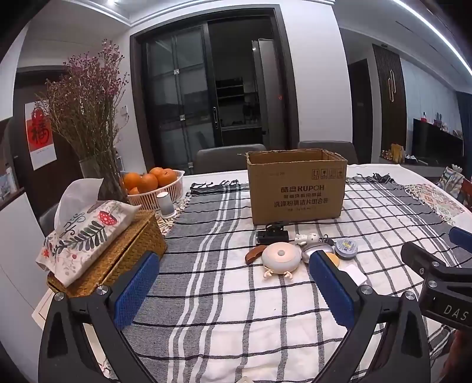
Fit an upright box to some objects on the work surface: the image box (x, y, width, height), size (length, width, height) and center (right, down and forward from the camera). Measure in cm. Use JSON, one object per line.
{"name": "white toy figurine", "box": [262, 242, 39, 37], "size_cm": [6.8, 4.9, 3.3], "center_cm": [8.0, 12.2, 29.0]}

